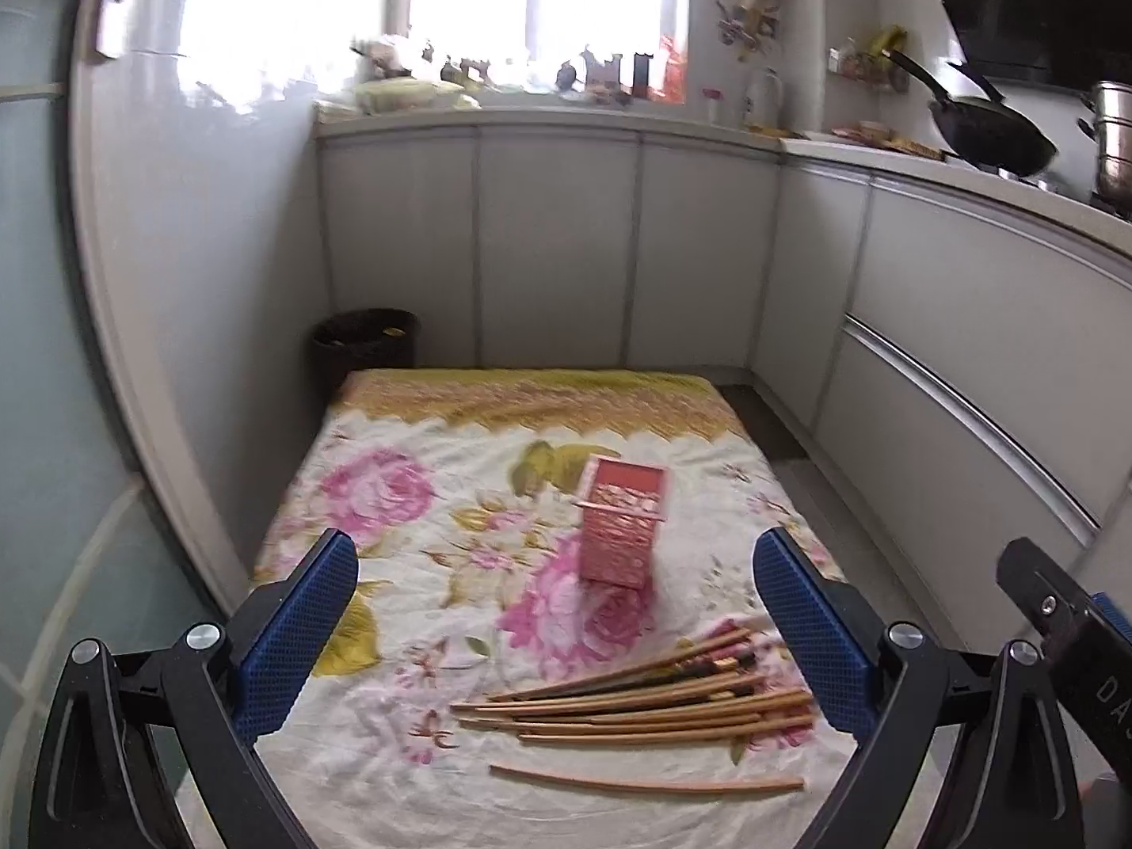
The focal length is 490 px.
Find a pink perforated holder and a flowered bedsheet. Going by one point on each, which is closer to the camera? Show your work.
Pink perforated holder: pixel (613, 540), depth ≈ 42.6 cm
Flowered bedsheet: pixel (450, 476), depth ≈ 58.2 cm
Comparison: 42.6 < 58.2
Answer: pink perforated holder
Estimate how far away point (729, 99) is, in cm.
145.9
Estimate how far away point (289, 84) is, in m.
0.77
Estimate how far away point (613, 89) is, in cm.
139.2
